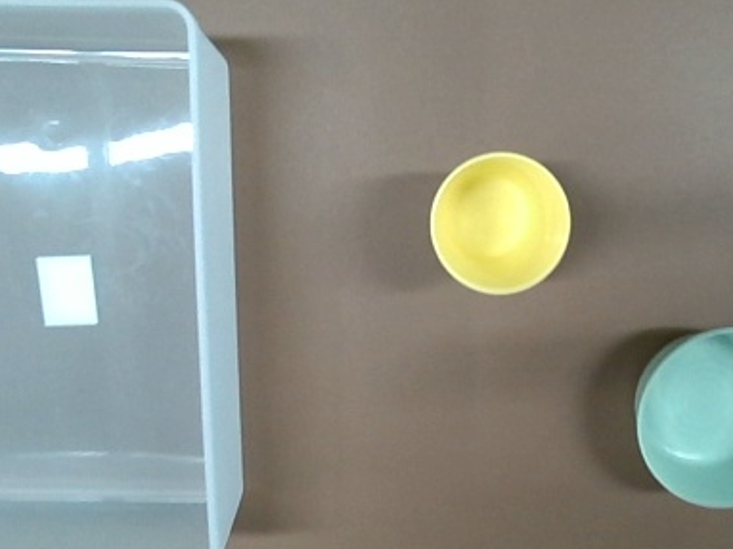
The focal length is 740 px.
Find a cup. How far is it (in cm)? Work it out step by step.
Pixel: (730, 396)
Edges: (728, 328), (728, 507)
Size in the image = 507 - 328 = 179 px
Actual size ~ 12.0 cm
Distance from the camera = focal length * actual size / size in the image = 740 * 12.0 / 179 = 49.6 cm
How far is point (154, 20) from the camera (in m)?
0.39
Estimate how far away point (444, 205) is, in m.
0.46
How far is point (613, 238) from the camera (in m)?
0.49
